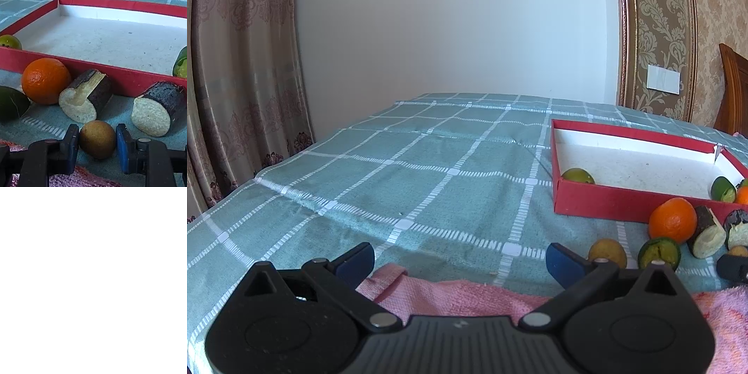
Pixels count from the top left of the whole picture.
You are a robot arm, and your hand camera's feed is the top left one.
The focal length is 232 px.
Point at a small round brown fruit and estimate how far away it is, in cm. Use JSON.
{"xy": [97, 138], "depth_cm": 12.8}
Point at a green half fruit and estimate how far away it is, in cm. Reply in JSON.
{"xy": [7, 99], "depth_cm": 17.3}
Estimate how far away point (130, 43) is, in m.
0.296
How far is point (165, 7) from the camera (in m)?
0.335
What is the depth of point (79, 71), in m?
0.205
